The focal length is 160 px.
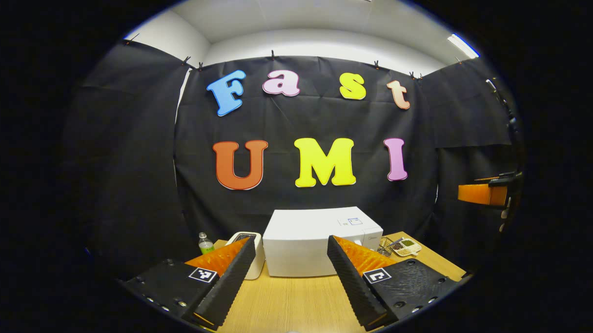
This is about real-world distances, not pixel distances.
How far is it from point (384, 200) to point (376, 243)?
0.49 meters

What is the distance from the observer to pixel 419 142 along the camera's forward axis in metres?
0.79

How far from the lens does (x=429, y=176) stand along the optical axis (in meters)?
0.78

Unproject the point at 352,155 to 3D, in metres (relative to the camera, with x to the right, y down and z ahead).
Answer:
(0.307, -0.071, 0.822)

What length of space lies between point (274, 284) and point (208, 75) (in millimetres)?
1293

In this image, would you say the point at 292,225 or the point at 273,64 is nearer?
the point at 292,225

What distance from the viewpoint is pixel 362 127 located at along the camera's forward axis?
2.713 feet

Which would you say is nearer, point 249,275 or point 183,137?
point 249,275

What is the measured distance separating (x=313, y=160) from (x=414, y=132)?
2.393 ft

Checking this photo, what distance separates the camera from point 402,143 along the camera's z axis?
0.80 metres

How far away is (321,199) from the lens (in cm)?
81.1

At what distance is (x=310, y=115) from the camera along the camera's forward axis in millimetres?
809

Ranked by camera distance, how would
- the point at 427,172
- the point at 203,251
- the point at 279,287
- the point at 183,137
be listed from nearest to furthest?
the point at 279,287, the point at 203,251, the point at 183,137, the point at 427,172

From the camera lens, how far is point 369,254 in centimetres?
9.3

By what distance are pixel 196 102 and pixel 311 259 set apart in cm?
104.8

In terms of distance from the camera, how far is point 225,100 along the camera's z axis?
0.75 meters

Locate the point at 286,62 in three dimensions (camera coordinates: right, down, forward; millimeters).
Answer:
(-63, -753, 787)

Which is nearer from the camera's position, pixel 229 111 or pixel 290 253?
pixel 290 253

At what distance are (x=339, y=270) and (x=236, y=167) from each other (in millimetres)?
753

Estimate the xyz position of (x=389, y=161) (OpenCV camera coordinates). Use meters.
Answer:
(0.553, -0.036, 0.810)

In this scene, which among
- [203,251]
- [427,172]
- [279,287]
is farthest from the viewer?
[427,172]

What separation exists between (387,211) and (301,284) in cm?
69.1

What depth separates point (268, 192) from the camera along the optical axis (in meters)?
0.78
